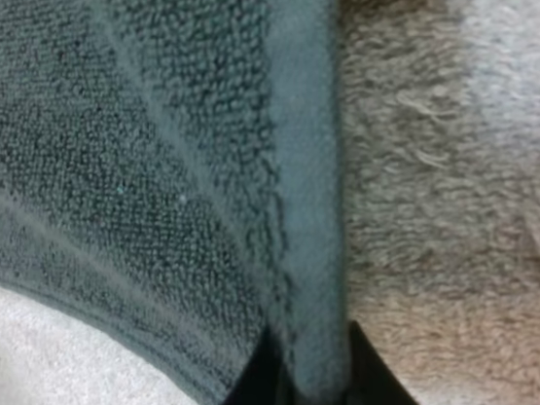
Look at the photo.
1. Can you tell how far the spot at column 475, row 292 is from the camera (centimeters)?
Roughly 11.7 cm.
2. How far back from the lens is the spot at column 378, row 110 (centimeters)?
11.5 cm from the camera.
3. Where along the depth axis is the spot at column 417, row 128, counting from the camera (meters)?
Roughly 0.112 m.
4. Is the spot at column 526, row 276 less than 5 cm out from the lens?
no
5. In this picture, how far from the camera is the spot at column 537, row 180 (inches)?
Around 4.0 in.
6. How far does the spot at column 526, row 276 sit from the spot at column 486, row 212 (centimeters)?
I'd say 1.4 cm.
